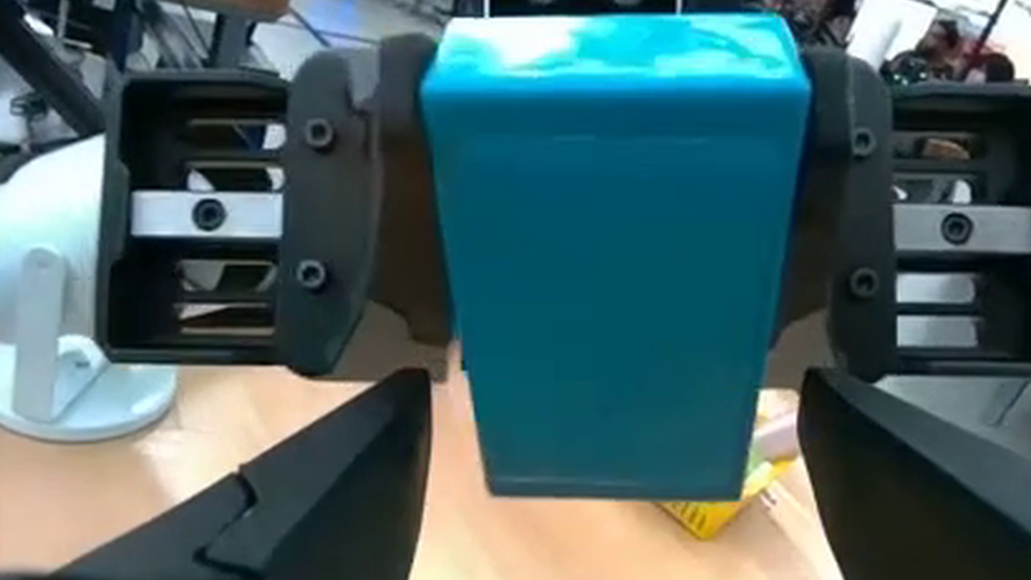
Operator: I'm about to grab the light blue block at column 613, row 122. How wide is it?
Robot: 1.5 in
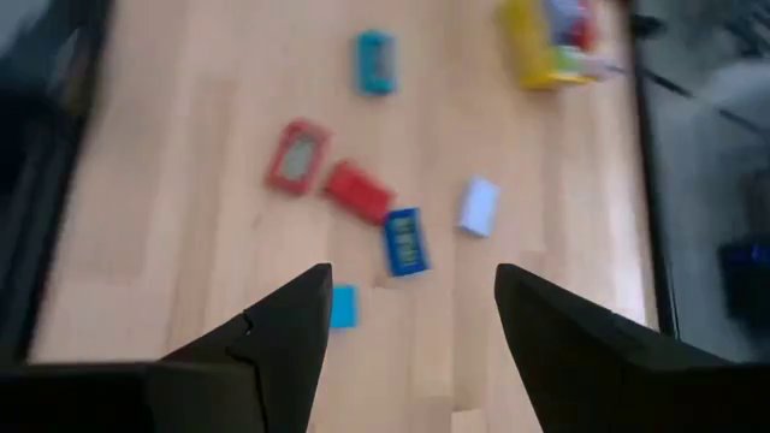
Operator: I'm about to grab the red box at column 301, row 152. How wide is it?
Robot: 1.5 in
